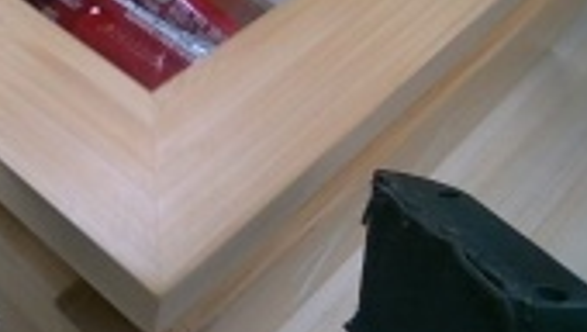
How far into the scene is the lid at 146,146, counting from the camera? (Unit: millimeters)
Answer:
107 mm, roughly.
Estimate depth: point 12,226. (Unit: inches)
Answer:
About 3.9 in.
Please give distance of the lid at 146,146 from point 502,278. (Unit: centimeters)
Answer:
Straight line: 5.2 cm.
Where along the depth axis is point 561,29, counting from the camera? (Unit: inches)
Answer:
11.0 in from the camera.
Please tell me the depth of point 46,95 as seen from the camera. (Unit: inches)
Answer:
Approximately 3.7 in.
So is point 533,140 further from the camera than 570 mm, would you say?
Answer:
No.
